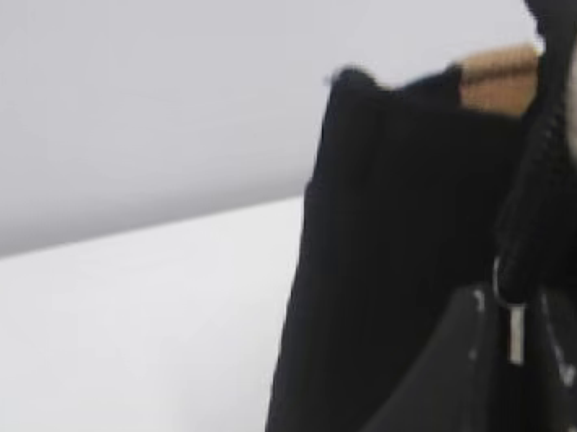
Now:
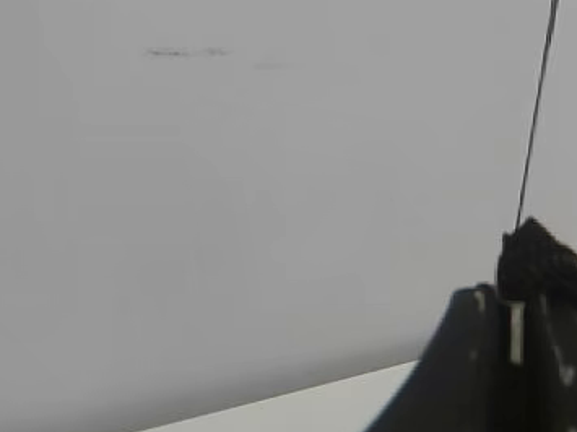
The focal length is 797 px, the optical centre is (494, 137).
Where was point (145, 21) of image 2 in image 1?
out of view
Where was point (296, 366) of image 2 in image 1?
hidden
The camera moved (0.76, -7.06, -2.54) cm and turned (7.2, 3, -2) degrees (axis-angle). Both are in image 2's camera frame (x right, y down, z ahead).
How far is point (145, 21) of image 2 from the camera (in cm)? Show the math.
Same point in image 1: out of view, so can't triangulate
Estimated depth ≈ 40.6 cm
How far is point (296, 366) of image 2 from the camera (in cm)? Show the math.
Same point in image 1: hidden, so can't triangulate
Estimated depth ≈ 53.0 cm
